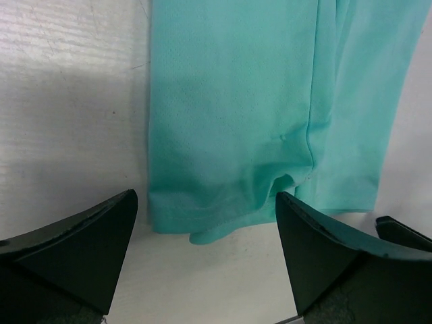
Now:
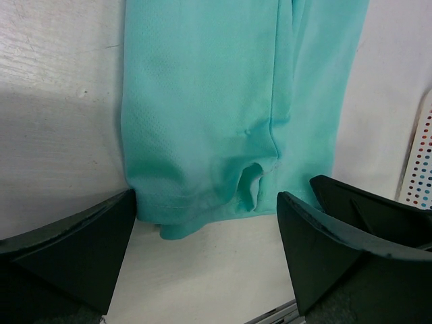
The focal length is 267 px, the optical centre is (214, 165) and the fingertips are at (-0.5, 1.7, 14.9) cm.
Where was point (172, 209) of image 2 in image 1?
[192, 220]
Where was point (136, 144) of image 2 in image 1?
[159, 162]
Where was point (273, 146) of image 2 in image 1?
[308, 154]
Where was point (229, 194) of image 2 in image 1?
[260, 201]
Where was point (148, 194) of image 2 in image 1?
[169, 208]
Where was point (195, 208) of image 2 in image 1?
[220, 216]
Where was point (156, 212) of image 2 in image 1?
[177, 224]
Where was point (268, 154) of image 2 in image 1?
[303, 163]
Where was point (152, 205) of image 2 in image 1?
[173, 218]
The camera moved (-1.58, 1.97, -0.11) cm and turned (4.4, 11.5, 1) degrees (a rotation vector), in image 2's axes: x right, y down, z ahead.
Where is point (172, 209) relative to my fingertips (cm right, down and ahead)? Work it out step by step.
Same point in image 1: (192, 220)
Lens distortion: small
Corrected for the turn = (192, 220) rotated by (-4.4, -11.5, -1) degrees = (137, 245)
Disparity in y = 245 - 209 = 36 px
Pixels from centre = 245 - 165 = 80 px
Depth = (focal length * move down - pixels from centre * move ahead) / disparity = (267 * 1.97 - 80 * (-0.11)) / 36 = (525.99 - (-8.8)) / 36 = 534.79 / 36 = 14.9 cm
Right of the camera = (x - centre x) * depth / focal length = (172 - 214) * 14.9 / 267 = -2.3 cm
Down from the camera = (y - centre y) * depth / focal length = (209 - 165) * 14.9 / 267 = 2.5 cm
Offset = (right, down, depth) - fingertips = (-2.3, 2.5, 14.9) - (-0.5, 1.7, 14.9) = (-1.8, 0.8, 0.0) cm
Between the fingers? yes
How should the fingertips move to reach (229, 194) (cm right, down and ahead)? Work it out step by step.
Same point in image 1: (260, 201)
Lens distortion: small
Corrected for the turn = (260, 201) rotated by (-4.4, -11.5, -1) degrees = (207, 221)
Disparity in y = 221 - 194 = 27 px
Pixels from centre = 221 - 165 = 56 px
Depth = (focal length * move down - pixels from centre * move ahead) / disparity = (267 * 1.97 - 56 * (-0.11)) / 27 = (525.99 - (-6.16)) / 27 = 532.15 / 27 = 19.7 cm
Right of the camera = (x - centre x) * depth / focal length = (229 - 214) * 19.7 / 267 = 1.1 cm
Down from the camera = (y - centre y) * depth / focal length = (194 - 165) * 19.7 / 267 = 2.1 cm
Offset = (right, down, depth) - fingertips = (1.1, 2.1, 19.7) - (-0.5, 1.7, 14.9) = (1.6, 0.4, 4.8) cm
Between the fingers? no
